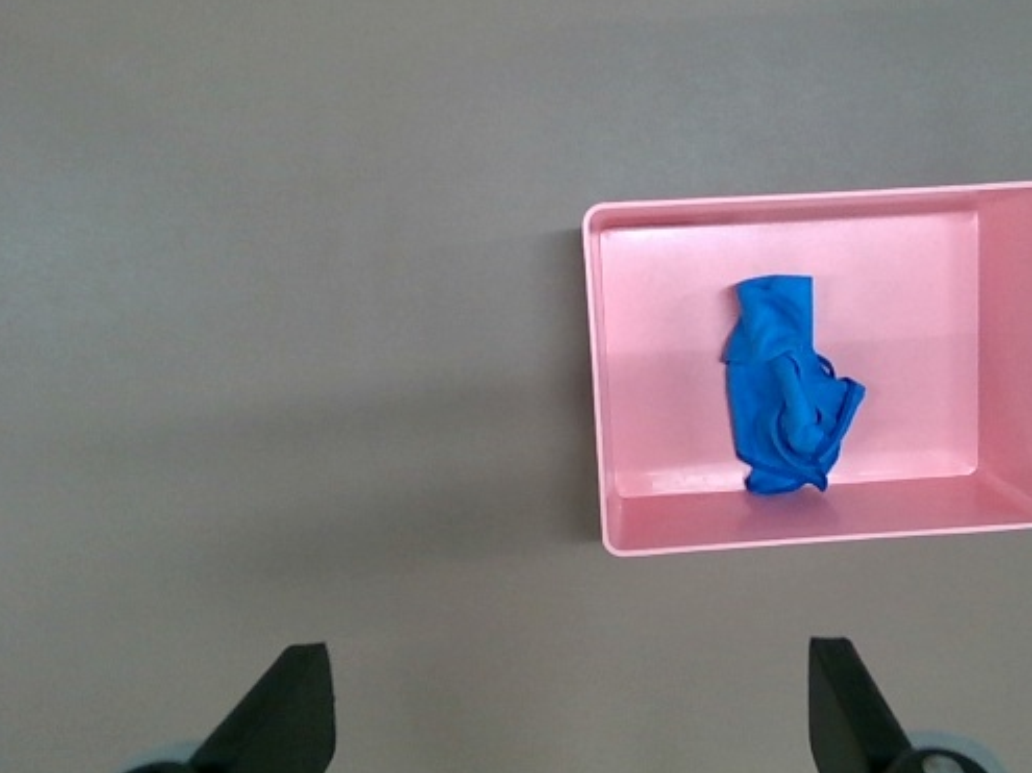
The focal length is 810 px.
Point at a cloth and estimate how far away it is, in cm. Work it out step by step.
Location: (793, 409)
Edges: (783, 276), (806, 483)
Apparent size = √((806 − 783)² + (483 − 276)²) = 208 px
True size ≈ 16.0 cm
Distance = focal length × true size / apparent size = 810 × 16.0 / 208 = 62.3 cm
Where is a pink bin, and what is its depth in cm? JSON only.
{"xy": [937, 280], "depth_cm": 62.7}
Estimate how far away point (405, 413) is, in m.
0.630
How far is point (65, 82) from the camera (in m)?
0.589
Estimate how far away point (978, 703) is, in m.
0.677
